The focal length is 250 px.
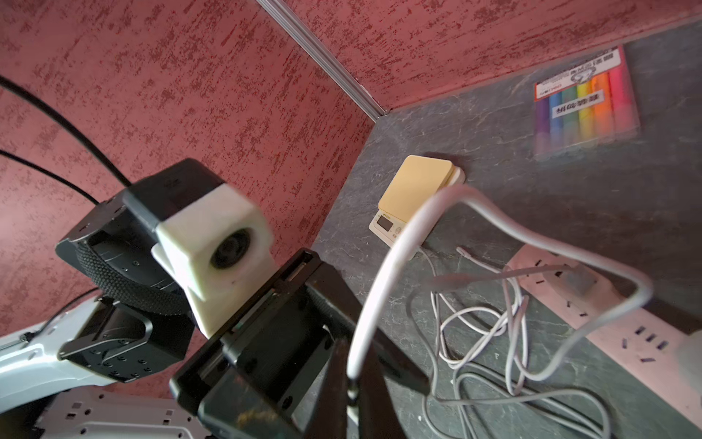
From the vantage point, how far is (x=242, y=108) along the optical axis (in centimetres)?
64.1

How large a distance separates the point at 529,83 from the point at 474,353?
1.346ft

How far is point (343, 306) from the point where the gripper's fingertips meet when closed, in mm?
44

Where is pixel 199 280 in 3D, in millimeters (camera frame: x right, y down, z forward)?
(-57, 23, 94)

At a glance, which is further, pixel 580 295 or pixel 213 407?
pixel 580 295

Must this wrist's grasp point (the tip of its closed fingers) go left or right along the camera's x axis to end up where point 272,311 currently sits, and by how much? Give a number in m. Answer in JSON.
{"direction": "left", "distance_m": 0.042}

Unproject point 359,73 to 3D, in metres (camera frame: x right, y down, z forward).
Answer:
(0.039, -0.387, 0.723)

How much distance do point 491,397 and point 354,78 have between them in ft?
2.494

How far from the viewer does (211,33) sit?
58.5cm

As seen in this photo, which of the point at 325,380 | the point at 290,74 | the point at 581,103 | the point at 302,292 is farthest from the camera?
the point at 290,74

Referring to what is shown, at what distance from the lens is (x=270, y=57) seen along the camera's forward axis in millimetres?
656

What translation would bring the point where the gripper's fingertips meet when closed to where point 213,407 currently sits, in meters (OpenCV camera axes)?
(-0.059, 0.028, 0.012)

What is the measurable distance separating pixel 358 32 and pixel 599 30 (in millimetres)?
440

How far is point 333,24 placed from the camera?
0.607 metres

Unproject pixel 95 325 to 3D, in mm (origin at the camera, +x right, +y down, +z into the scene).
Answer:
(-202, 83, 198)

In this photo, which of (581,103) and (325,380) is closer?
(325,380)

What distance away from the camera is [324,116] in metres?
0.754

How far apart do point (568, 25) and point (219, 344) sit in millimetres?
574

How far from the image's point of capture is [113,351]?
0.187m

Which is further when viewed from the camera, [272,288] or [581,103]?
[581,103]

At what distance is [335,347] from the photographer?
0.298 ft

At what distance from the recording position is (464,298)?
1.099 feet

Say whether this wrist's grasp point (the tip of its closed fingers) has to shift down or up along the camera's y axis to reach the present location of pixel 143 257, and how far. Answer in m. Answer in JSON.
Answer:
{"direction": "up", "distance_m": 0.025}

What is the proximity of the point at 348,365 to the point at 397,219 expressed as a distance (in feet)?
1.290

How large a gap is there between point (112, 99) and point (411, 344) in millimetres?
728

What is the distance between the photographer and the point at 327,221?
2.421 ft

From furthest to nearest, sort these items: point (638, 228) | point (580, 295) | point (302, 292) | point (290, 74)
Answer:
1. point (290, 74)
2. point (638, 228)
3. point (580, 295)
4. point (302, 292)
